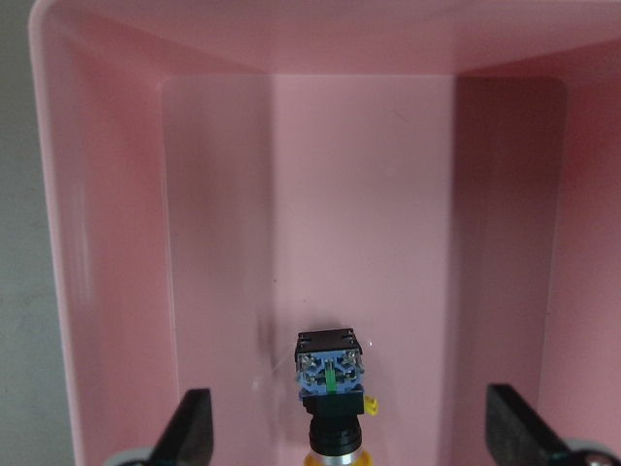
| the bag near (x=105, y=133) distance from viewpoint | Not found |
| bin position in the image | (x=106, y=244) |
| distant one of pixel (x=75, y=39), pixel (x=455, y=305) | Pixel (x=455, y=305) |
